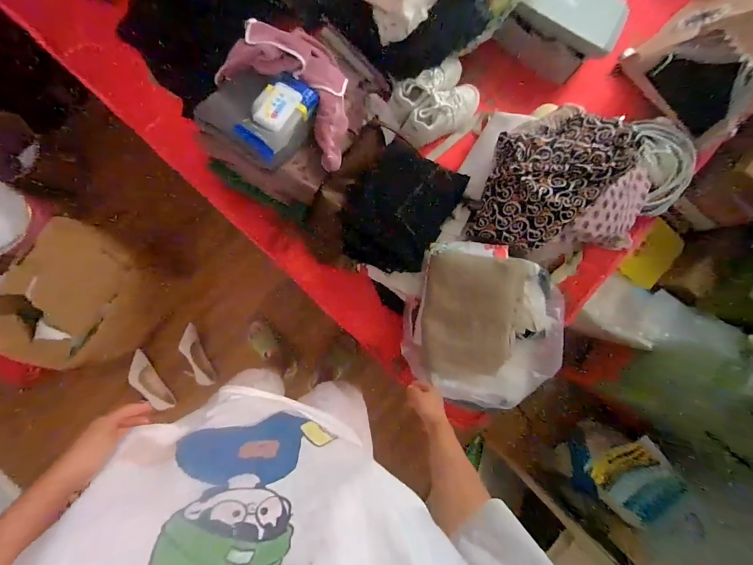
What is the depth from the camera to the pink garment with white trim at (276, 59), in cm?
72.2
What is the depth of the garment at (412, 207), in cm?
84.7
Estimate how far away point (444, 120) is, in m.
0.898
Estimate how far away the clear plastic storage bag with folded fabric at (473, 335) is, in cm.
78.4
